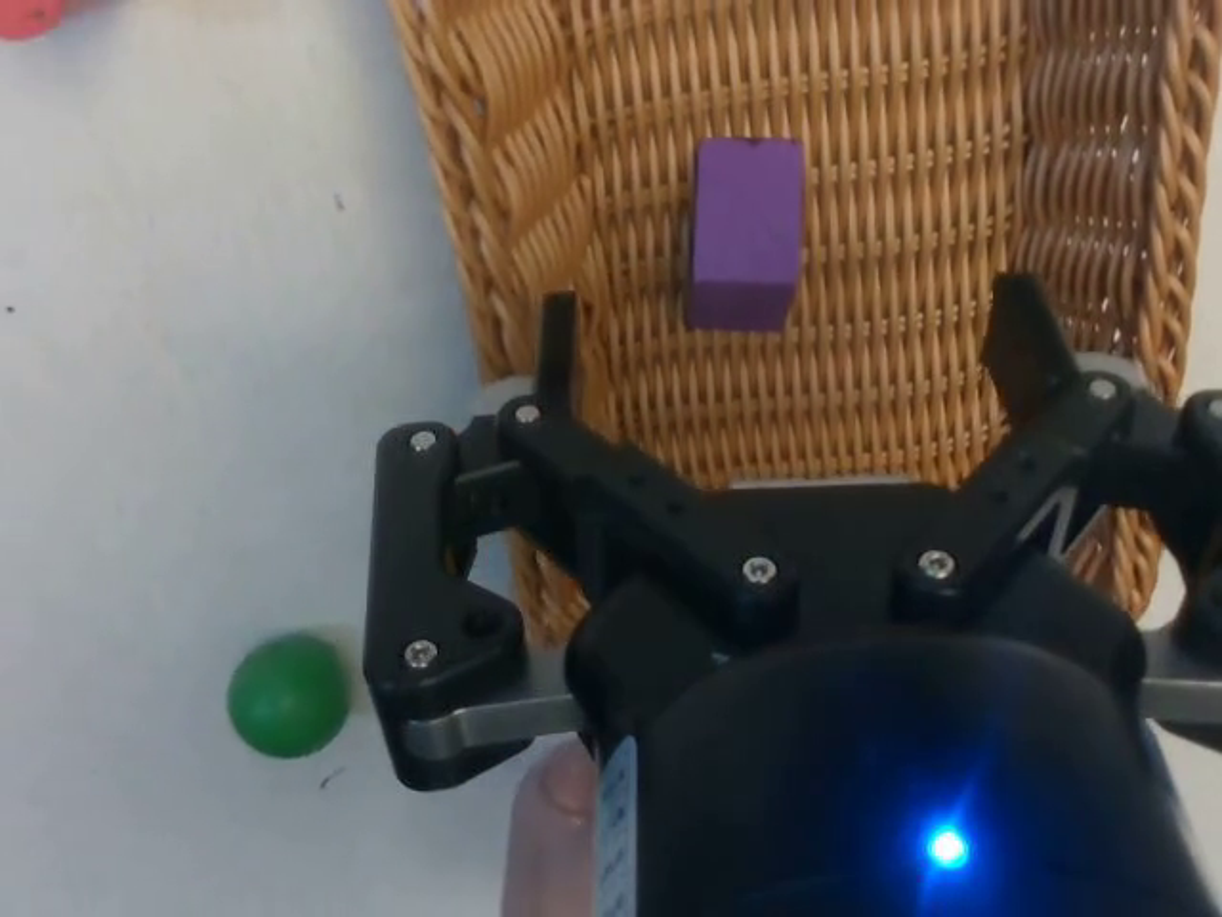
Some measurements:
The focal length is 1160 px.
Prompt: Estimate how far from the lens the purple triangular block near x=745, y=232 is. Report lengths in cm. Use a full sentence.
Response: The purple triangular block near x=745, y=232 has a depth from the camera of 32.2 centimeters.

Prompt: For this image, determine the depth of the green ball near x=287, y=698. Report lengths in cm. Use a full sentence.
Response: In this image, the depth of the green ball near x=287, y=698 is roughly 41.7 centimeters.

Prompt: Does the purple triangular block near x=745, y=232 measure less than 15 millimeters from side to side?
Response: No

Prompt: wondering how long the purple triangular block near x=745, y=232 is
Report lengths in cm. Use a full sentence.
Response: Judging from the image, the purple triangular block near x=745, y=232 is about 5.7 centimeters long.

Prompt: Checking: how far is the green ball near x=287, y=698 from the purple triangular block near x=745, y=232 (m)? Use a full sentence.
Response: From the green ball near x=287, y=698 to the purple triangular block near x=745, y=232 it is 0.232 meters.

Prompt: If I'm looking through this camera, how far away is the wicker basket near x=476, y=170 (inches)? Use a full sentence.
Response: Measured from the camera, the wicker basket near x=476, y=170 is 11.3 inches away.

